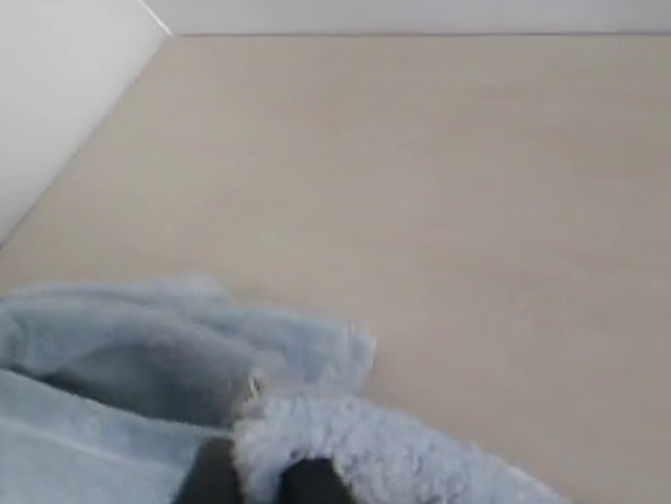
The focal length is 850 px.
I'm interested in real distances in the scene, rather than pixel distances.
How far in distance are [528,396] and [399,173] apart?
227 mm

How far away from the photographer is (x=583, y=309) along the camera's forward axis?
467mm

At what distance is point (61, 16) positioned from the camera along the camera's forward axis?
928mm

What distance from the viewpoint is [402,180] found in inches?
24.42

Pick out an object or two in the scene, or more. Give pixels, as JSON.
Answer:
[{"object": "towel", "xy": [106, 394]}]

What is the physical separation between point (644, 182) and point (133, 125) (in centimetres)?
61.3

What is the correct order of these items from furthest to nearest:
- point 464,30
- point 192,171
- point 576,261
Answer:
1. point 192,171
2. point 464,30
3. point 576,261

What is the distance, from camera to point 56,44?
0.932 metres

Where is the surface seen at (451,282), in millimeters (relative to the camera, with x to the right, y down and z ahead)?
(71, 19, 532)

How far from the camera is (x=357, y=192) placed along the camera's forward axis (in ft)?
2.105

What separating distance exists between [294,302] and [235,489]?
507mm

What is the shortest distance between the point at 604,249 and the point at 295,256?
232 mm

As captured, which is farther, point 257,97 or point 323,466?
point 257,97

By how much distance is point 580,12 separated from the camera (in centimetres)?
58.8

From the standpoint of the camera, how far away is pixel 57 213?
923 millimetres

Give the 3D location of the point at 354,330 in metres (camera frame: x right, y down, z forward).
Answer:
(0.012, 0.050, 0.542)

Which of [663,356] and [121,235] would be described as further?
[121,235]

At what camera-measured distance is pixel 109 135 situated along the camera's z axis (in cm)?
97.0
